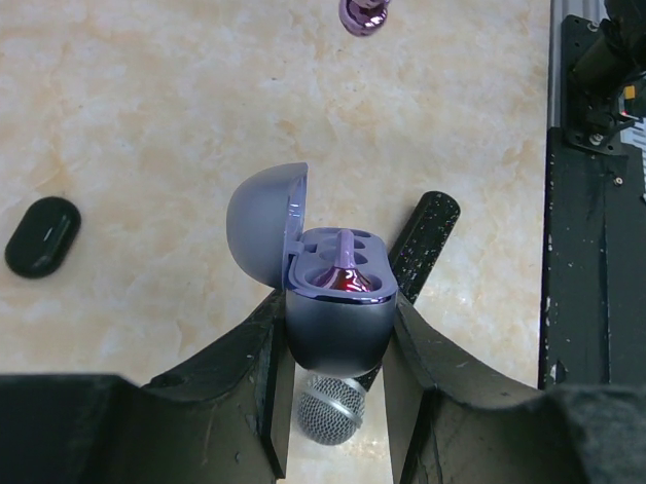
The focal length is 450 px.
Which is the more faraway one, the purple charging case near (336, 345) or the surface at (345, 170)?
the surface at (345, 170)

the depth at the surface at (135, 303)? Round it. Say it as you would aloud.
fourteen inches

Which is closest to the camera between the surface at (155, 283) and the surface at (481, 98)?
the surface at (155, 283)

Distance from camera to the surface at (287, 309): does it exceed 2 inches?
yes

What's the range from the camera to the surface at (474, 310)? Round it. Say it as you would aloud.
sixteen inches

Estimate depth: the surface at (369, 174). Round it. Say it as you would aloud.
seventeen inches

